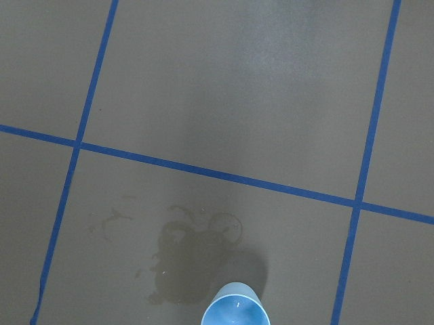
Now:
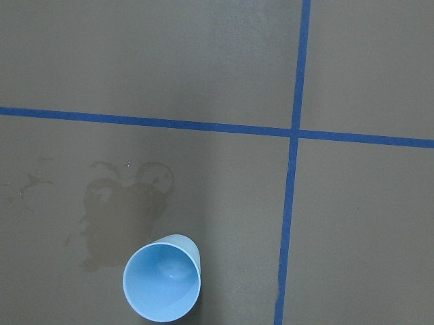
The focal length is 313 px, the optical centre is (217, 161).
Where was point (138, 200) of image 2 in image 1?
[207, 246]
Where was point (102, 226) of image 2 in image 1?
[171, 264]
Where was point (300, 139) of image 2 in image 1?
[361, 211]
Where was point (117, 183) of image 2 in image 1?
[190, 227]
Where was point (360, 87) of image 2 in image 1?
[422, 170]
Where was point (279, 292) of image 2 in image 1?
out of view
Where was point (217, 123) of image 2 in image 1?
[287, 186]
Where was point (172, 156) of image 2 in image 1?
[243, 209]
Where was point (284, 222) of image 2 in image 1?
[339, 285]
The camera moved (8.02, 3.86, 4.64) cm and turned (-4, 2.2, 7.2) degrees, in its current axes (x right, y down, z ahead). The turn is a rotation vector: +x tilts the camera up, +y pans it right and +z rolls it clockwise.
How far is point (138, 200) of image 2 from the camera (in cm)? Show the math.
Match in image 1: (207, 246)
Lens distortion: small
With the camera's turn undone = (207, 246) rotated by (4, -2.2, -7.2) degrees = (204, 224)
Disparity in x = 204 - 138 = 66 px
Pixels from centre = 204 - 217 = -13 px
Depth = (focal length * move right - pixels from centre * move ahead) / disparity = (313 * 8.02 - (-13) * 4.64) / 66 = (2510.26 - (-60.32)) / 66 = 2570.58 / 66 = 38.9 cm
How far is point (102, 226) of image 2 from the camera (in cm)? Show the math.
Match in image 1: (171, 264)
Lens distortion: small
With the camera's turn undone = (171, 264) rotated by (4, -2.2, -7.2) degrees = (172, 246)
Disparity in x = 172 - 102 = 70 px
Pixels from centre = 172 - 217 = -45 px
Depth = (focal length * move right - pixels from centre * move ahead) / disparity = (313 * 8.02 - (-45) * 4.64) / 70 = (2510.26 - (-208.8)) / 70 = 2719.06 / 70 = 38.8 cm
